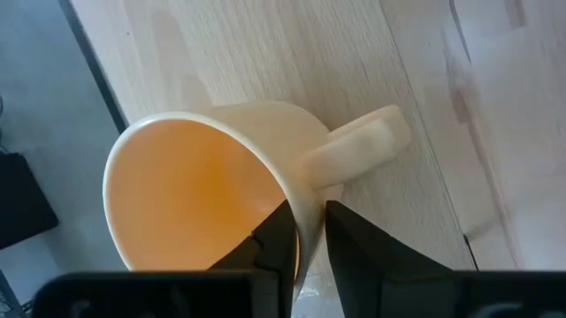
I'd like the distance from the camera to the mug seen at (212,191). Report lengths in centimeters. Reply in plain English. The camera sees the mug seen at (212,191) at a depth of 15.7 cm.
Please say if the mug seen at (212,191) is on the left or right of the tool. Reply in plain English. With the gripper as reference, the mug seen at (212,191) sits to the left.
